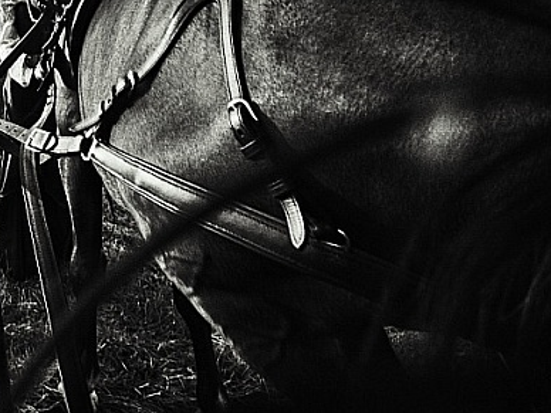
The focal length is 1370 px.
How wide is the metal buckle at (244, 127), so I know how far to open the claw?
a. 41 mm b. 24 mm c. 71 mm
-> a.
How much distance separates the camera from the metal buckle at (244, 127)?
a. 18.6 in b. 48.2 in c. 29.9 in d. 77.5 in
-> d.
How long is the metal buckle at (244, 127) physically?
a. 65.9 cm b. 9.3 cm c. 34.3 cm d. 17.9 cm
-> b.
